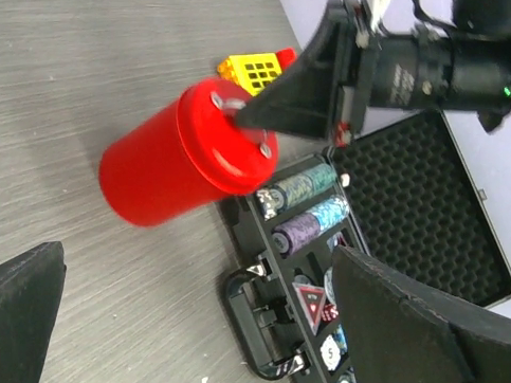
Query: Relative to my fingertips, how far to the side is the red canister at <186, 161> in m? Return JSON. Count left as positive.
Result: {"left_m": 0.012}
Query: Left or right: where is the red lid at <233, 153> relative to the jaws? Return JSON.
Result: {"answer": "right"}
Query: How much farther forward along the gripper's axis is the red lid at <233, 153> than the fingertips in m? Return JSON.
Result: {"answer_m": 0.193}
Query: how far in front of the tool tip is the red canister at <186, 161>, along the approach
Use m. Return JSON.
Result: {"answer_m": 0.188}
